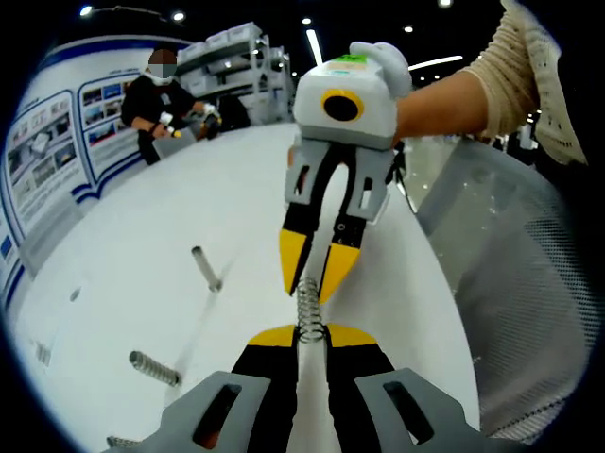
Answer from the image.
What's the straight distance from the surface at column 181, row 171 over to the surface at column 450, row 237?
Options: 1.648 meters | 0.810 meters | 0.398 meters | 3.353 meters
0.810 meters
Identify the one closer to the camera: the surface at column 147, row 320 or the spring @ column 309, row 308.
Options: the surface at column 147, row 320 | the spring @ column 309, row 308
the spring @ column 309, row 308
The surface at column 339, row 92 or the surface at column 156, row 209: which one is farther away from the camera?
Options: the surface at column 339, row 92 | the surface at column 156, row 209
the surface at column 156, row 209
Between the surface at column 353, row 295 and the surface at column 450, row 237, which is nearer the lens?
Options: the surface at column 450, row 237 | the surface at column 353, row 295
the surface at column 353, row 295
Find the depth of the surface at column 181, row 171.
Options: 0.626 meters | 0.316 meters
0.626 meters
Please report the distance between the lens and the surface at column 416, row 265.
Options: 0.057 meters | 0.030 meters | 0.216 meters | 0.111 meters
0.216 meters
